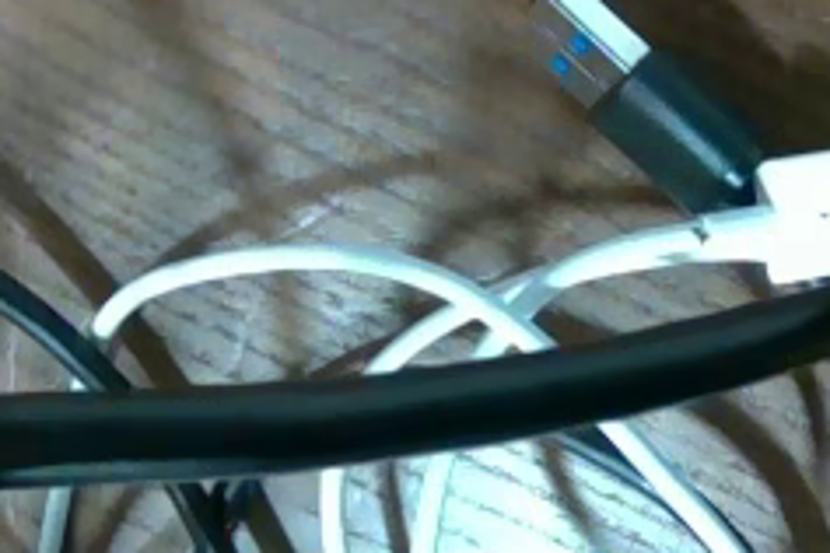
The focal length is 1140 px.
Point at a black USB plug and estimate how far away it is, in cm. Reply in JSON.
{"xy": [695, 148], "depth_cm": 12.6}
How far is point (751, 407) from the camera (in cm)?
14.7
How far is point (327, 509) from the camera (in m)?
0.154
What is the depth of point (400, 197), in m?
0.142
